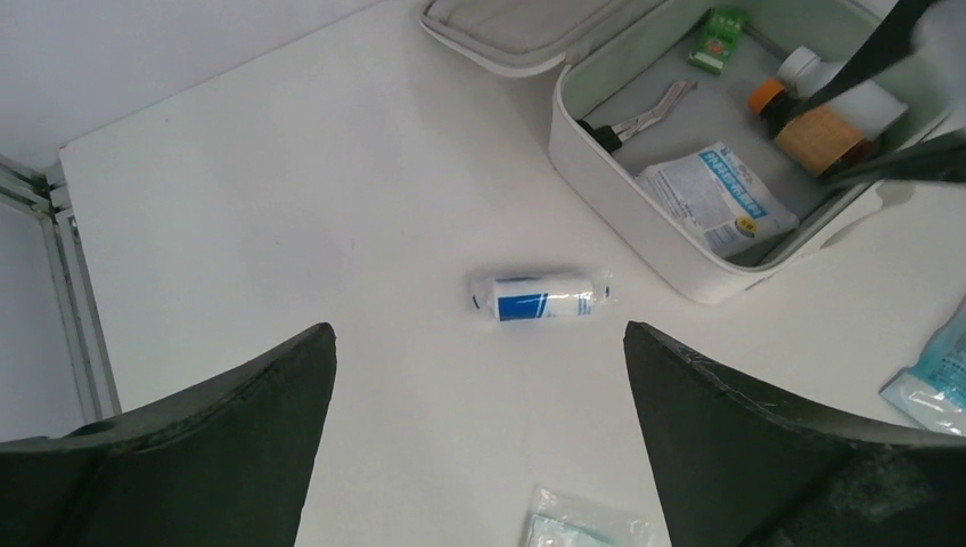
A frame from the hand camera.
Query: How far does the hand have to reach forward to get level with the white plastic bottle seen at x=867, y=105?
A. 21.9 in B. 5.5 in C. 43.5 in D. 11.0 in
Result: D
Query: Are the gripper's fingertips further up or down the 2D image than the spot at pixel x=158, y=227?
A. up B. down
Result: B
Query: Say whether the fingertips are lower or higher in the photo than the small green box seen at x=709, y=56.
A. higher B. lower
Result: B
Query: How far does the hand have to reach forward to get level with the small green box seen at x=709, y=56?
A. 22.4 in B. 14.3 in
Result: B
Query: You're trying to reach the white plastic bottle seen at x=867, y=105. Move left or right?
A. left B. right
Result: B
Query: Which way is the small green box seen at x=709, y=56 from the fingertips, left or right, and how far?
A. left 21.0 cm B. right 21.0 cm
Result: B
